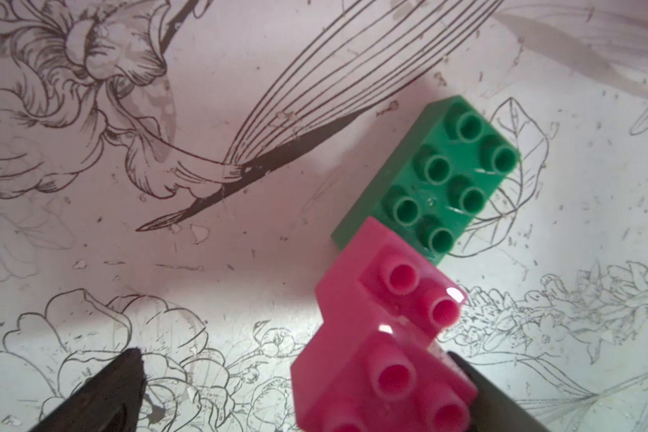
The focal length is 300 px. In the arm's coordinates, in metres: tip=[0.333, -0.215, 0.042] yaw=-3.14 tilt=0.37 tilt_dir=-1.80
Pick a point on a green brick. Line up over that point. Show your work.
Green brick: at (434, 185)
Going straight down, the gripper lands at: (292, 368)
Offset right in the image ≈ 0.048 m
Offset up in the image ≈ 0.054 m
Image right, in the arm's axes = (cos(yaw), sin(yaw)) = (cos(-3.14), sin(-3.14)) = (-1.000, -0.002)
Image up, in the arm's axes = (-sin(yaw), cos(yaw)) = (0.002, -1.000)
Move = offset right · image right + offset up · image up = 0.048 · (-1.000, -0.002) + 0.054 · (0.002, -1.000) = (-0.048, -0.054) m
Target = tip + move = (0.333, -0.215) + (-0.048, -0.054) = (0.285, -0.269) m
Length of the move = √((-0.048)² + (-0.054)²) = 0.072 m
Lined up before the move (within 0.02 m)? 0.072 ≥ 0.02, so no
